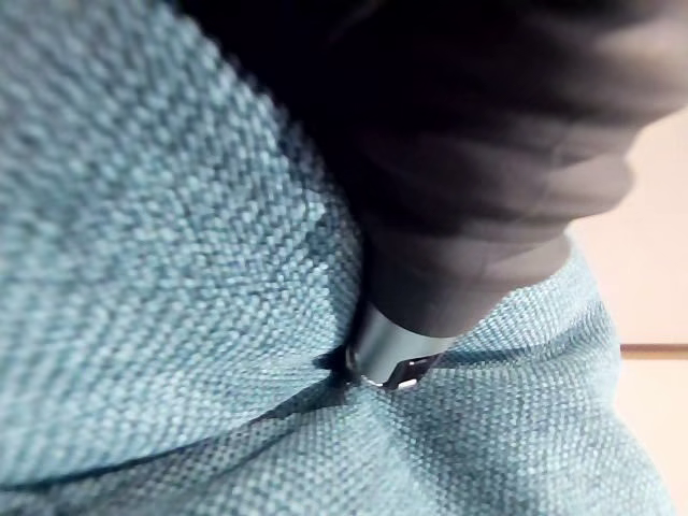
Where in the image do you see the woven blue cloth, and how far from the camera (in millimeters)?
(161,269), 58 millimeters

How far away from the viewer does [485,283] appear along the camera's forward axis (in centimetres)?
7.0

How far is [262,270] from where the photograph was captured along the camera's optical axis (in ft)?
0.212

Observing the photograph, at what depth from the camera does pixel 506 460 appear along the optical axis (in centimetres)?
7.6

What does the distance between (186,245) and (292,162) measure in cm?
2.5

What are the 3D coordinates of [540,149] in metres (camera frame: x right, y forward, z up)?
(0.032, 0.056, 0.020)

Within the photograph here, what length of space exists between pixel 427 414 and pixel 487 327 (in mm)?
27

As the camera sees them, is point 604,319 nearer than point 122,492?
No

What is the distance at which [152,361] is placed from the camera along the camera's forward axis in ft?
0.200

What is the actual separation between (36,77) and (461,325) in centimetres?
8.3

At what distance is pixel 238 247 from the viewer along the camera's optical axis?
6.2 centimetres

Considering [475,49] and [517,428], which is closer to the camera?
[475,49]

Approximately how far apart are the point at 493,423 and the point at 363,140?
0.237 feet

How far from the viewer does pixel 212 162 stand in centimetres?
5.6

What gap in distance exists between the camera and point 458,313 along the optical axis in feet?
0.240

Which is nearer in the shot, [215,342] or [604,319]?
[215,342]

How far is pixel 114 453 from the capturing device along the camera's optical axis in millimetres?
63

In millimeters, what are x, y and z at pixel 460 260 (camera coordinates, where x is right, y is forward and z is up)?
(22, 67, 1)
